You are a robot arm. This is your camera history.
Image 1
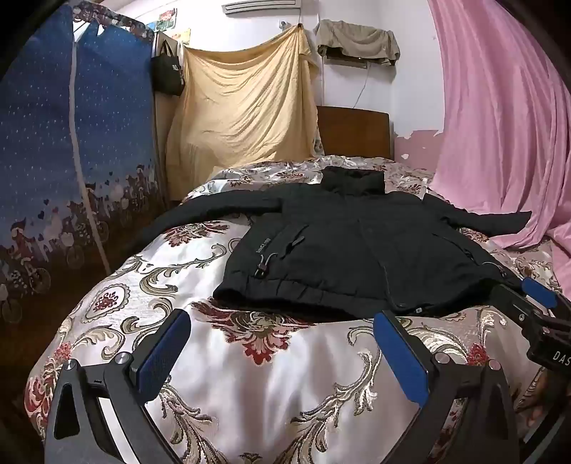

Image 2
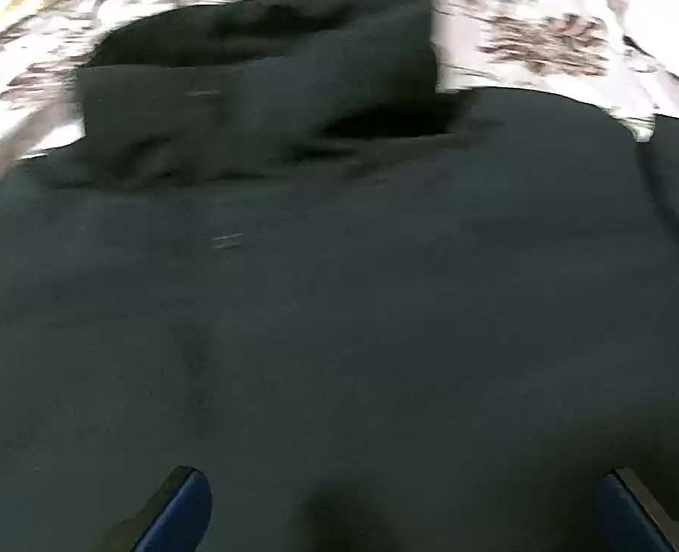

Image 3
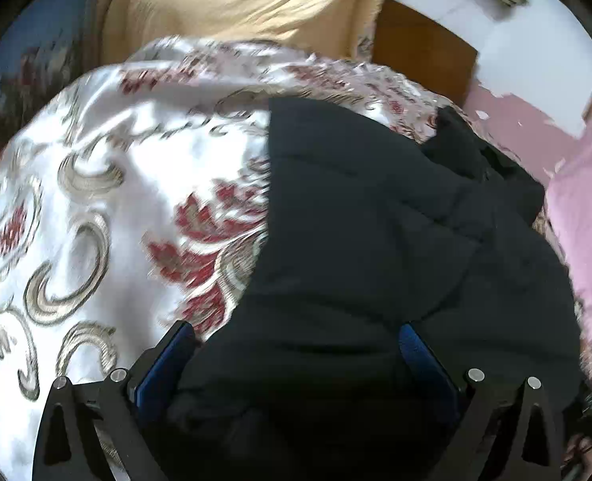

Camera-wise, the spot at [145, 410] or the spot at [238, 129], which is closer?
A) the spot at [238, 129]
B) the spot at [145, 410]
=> B)
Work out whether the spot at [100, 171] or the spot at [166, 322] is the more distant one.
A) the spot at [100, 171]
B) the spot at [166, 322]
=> A)
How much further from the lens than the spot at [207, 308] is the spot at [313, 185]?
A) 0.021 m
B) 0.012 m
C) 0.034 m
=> C)
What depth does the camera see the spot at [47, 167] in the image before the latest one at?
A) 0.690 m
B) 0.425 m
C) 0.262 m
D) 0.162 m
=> C)
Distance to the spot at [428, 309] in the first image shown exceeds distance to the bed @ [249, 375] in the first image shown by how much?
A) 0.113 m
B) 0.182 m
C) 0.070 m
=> C)
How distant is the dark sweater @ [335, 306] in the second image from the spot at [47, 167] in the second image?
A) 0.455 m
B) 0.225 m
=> B)
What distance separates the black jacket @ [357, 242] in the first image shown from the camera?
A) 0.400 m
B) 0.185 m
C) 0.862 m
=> A)
